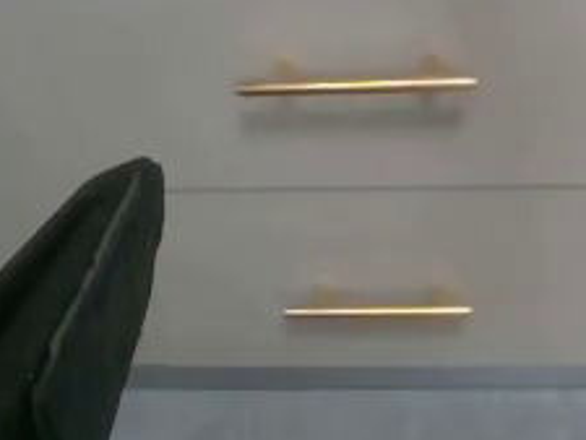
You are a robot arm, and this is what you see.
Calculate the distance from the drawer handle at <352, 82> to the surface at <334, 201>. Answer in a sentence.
That's roughly 0.119 metres.
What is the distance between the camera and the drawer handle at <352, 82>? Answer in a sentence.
I'd say 0.552 metres.
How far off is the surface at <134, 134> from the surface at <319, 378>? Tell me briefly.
0.311 metres or so.
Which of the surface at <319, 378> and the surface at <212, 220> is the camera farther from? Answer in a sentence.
The surface at <319, 378> is further away.
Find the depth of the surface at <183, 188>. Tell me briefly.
Roughly 0.654 metres.
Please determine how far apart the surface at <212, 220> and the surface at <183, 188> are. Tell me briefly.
Roughly 0.035 metres in a straight line.
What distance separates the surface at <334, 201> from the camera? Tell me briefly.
Roughly 0.644 metres.
